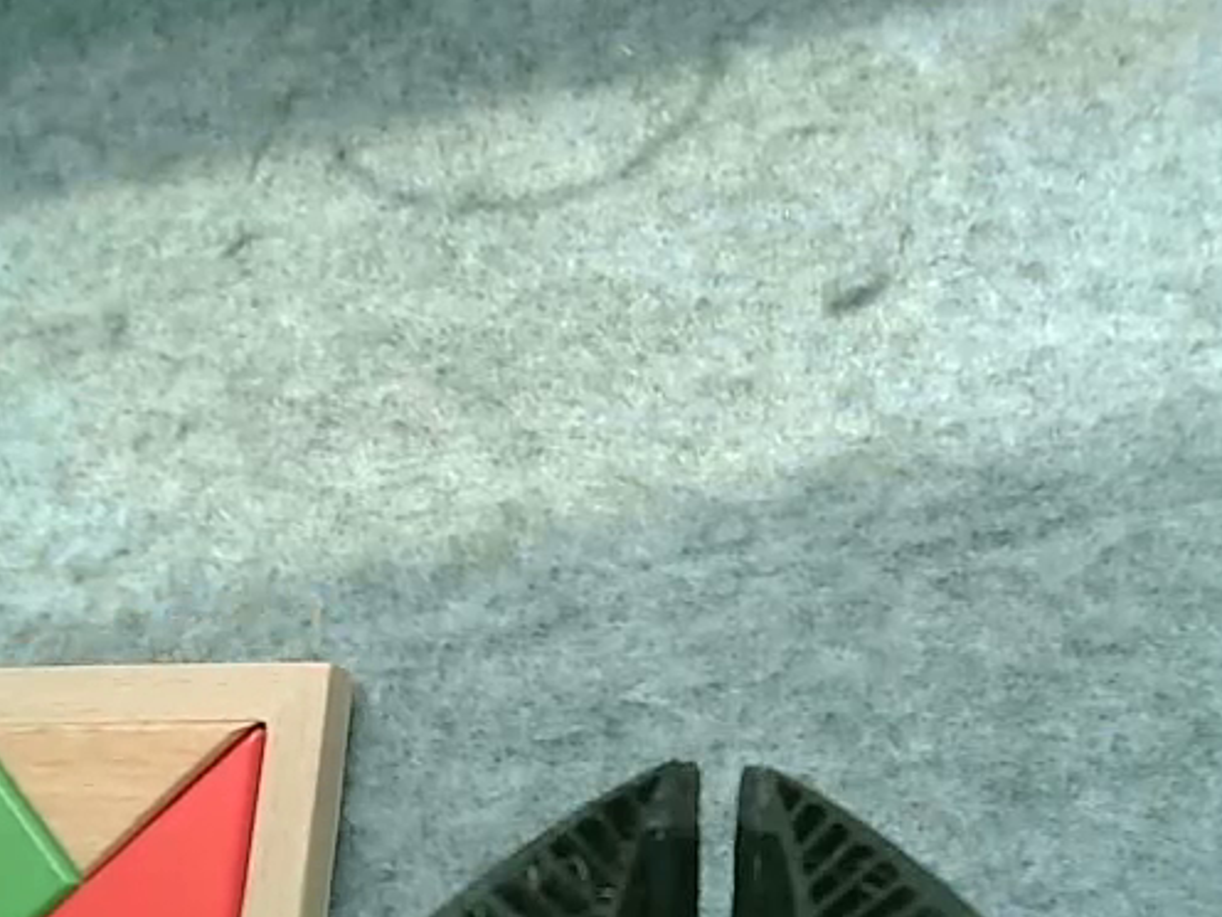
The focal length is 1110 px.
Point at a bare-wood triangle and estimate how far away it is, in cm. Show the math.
Pixel: (94, 780)
Endpoints: (114, 725), (114, 851)
Size in the image = 851 - 725 = 126 px
Real size: about 2.0 cm
Distance from the camera = focal length * real size / size in the image = 1110 * 2.0 / 126 = 17.6 cm
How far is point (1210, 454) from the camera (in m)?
0.186
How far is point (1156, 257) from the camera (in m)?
0.198
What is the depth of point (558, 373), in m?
0.201
